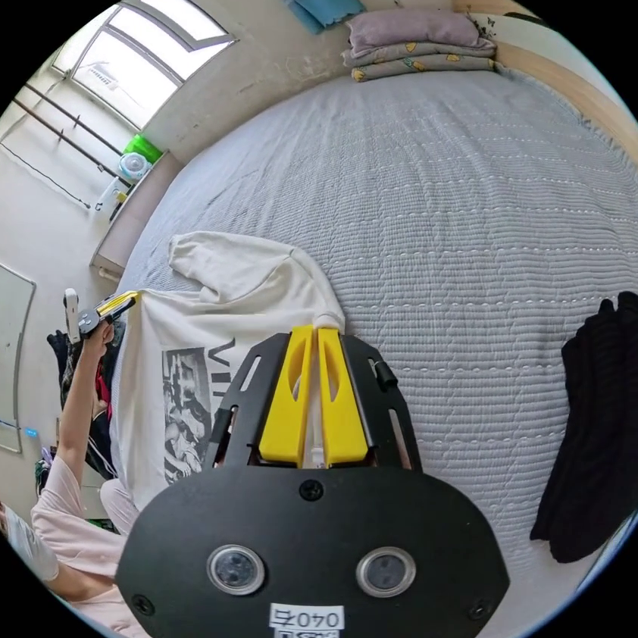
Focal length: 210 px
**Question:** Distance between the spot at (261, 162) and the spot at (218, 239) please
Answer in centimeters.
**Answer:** Approx. 31.7 centimeters

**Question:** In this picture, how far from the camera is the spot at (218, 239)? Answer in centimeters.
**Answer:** Approx. 37.7 centimeters

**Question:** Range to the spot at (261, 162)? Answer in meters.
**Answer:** Approx. 0.498 meters

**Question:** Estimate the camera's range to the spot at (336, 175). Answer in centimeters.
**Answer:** Approx. 32.3 centimeters

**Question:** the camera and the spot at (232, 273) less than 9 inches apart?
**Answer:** Nope

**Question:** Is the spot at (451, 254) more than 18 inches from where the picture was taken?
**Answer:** Nope

